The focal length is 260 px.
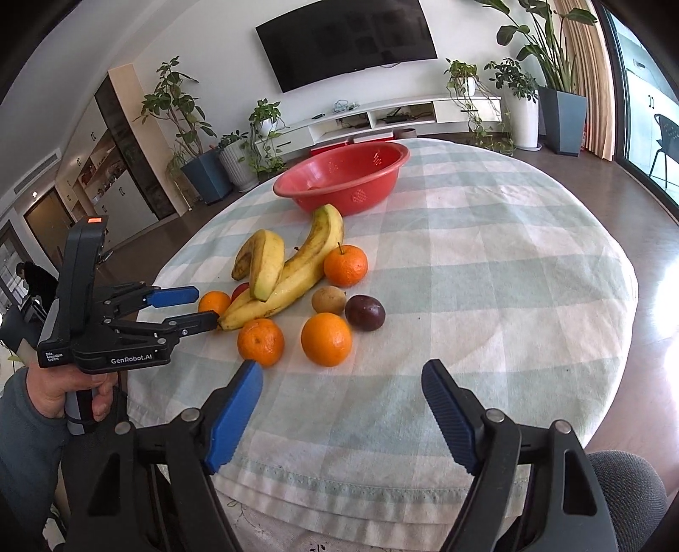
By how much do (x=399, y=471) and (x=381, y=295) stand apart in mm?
138

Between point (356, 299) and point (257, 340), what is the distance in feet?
0.259

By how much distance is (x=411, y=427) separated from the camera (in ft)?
0.430

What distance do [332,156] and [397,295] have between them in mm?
303

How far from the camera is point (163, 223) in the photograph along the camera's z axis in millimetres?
2750

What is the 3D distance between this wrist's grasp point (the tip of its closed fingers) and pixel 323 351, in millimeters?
38

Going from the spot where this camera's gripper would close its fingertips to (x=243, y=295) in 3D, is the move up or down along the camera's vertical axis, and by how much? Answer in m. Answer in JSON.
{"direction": "up", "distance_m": 0.036}

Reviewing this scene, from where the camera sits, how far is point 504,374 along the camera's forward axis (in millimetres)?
133

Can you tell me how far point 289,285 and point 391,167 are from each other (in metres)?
0.174

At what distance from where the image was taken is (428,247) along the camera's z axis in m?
0.236

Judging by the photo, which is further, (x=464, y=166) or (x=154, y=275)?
(x=154, y=275)

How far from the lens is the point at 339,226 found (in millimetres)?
250

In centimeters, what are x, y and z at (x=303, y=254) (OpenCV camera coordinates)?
(-3.5, -3.7, 23.7)

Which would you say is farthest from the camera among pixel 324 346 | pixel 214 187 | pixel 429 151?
pixel 214 187

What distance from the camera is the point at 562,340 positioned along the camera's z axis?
0.425 ft

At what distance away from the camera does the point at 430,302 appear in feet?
0.633

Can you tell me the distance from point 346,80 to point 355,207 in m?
2.139

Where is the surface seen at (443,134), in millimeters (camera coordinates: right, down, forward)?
(902, -1408, 1843)

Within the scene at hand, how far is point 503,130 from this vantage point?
1.443m

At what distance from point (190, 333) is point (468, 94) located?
2038 millimetres

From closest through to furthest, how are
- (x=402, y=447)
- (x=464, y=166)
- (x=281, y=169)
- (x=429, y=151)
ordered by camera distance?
(x=402, y=447) < (x=464, y=166) < (x=429, y=151) < (x=281, y=169)

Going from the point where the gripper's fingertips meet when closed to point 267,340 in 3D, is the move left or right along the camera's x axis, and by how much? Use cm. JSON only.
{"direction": "left", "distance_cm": 5.5}

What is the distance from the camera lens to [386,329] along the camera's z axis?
0.189 metres

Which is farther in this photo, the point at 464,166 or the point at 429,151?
the point at 429,151

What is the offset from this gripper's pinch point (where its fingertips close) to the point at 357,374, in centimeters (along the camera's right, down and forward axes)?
(1.1, 1.7, 4.0)

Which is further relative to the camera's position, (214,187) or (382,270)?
(214,187)

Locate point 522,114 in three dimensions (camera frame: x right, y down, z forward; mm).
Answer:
(1319, -1309, 1190)
